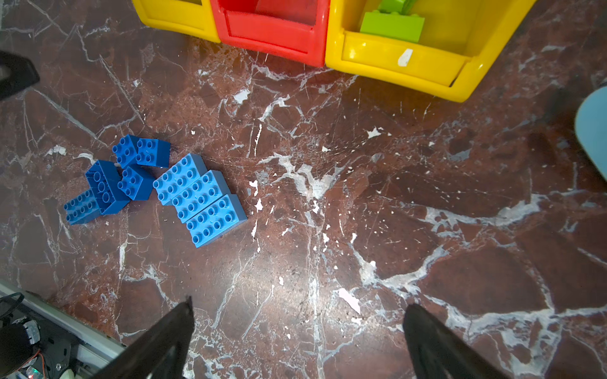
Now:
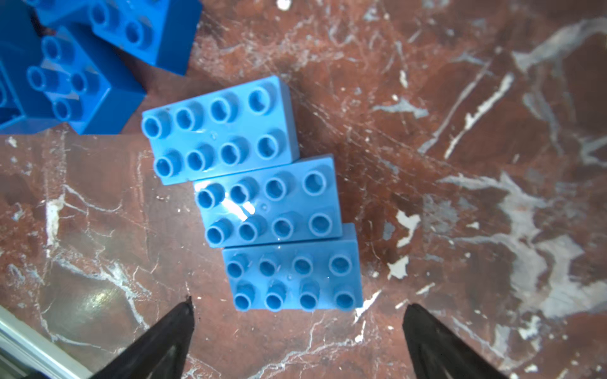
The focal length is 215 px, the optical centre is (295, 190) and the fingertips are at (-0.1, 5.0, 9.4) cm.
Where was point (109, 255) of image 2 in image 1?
[147, 261]
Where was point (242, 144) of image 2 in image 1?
[183, 177]
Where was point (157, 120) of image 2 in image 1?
[157, 180]
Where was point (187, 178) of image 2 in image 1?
[170, 198]
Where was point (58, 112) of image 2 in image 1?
[127, 193]
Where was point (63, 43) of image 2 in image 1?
[128, 170]
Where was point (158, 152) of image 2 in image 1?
[159, 193]
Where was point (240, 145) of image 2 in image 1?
[182, 177]
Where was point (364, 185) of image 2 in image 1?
[234, 178]
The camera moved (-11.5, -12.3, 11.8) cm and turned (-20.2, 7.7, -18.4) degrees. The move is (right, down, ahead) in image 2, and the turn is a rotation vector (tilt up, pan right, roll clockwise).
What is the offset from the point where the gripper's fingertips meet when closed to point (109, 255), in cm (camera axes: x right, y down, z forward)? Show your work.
Same point in image 1: (147, 261)
Lens distortion: small
Corrected for the turn = (147, 261) rotated by (20.2, -7.7, 18.4) degrees = (98, 128)
Shift in y = 128 − 255 = -127 px
Pixels from centre = 128 − 190 = -62 px
Depth = (focal length × move down − pixels from centre × move ahead) ÷ shift = (215 × (-12.3) − (-62) × 11.8) ÷ (-127) = (-2644.5 − (-731.6)) ÷ (-127) = -1912.9 ÷ (-127) = 15.1 cm
Right of the camera ≈ -13.1 cm
Down from the camera ≈ 4.2 cm
From the fingertips = (right, down, depth) − fingertips = (-13.1, 4.2, 15.1) − (-0.1, 5.0, 9.4) = (-13.0, -0.8, 5.7) cm
Between the fingers? no
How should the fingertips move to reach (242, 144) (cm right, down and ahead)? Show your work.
Same point in image 1: (183, 177)
Lens distortion: small
Corrected for the turn = (183, 177) rotated by (20.2, -7.7, 18.4) degrees = (152, 42)
Shift in y = 42 − 144 = -102 px
Pixels from centre = 42 − 190 = -148 px
Depth = (focal length × move down − pixels from centre × move ahead) ÷ shift = (215 × (-12.3) − (-148) × 11.8) ÷ (-102) = (-2644.5 − (-1746.4)) ÷ (-102) = -898.1 ÷ (-102) = 8.8 cm
Right of the camera = (x − centre x) × depth ÷ focal length = (242 − 295) × 8.8 ÷ 215 = -2.2 cm
Down from the camera = (y − centre y) × depth ÷ focal length = (144 − 190) × 8.8 ÷ 215 = -1.9 cm
From the fingertips = (right, down, depth) − fingertips = (-2.2, -1.9, 8.8) − (-0.1, 5.0, 9.4) = (-2.1, -6.9, -0.6) cm
Between the fingers? no
